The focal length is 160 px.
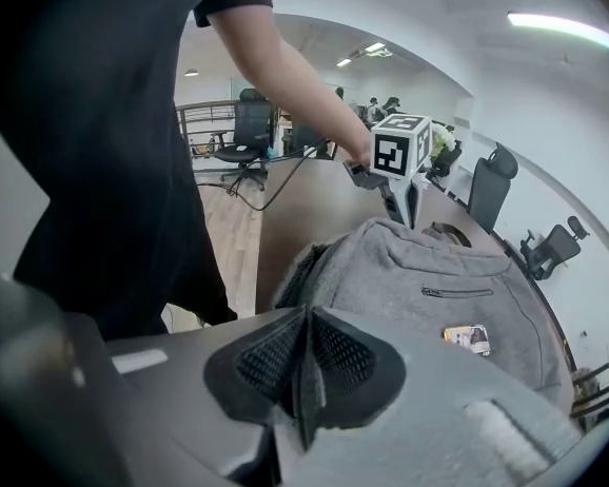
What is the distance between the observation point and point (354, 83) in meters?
3.286

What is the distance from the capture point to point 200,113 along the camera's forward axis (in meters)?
1.407

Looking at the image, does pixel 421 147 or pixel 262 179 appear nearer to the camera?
pixel 421 147

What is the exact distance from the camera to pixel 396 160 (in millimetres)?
176

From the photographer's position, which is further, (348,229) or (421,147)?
(348,229)

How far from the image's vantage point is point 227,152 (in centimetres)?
141.9

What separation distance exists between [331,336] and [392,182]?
0.242 metres

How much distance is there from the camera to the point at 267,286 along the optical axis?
0.736ft

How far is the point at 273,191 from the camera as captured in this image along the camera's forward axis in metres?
0.396

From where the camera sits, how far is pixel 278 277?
234mm

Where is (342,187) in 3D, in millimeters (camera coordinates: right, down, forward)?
(118, -172, 458)

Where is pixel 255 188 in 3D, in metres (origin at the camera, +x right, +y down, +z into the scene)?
(-0.572, -0.635, 1.733)

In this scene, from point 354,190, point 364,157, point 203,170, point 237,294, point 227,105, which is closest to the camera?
point 364,157

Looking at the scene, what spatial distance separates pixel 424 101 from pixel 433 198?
409.4 cm

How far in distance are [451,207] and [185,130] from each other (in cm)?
265.4

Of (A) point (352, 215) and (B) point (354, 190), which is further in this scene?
(B) point (354, 190)

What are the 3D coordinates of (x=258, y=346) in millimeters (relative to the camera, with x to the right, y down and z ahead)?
(-21, 47, 65)

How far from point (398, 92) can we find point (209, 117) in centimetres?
450.9

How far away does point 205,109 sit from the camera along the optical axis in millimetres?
1386

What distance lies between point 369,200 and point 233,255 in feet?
3.350

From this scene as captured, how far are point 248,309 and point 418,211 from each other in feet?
3.123

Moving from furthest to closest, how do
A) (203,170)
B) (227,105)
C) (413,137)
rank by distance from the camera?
(203,170), (227,105), (413,137)

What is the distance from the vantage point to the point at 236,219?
4.499 ft
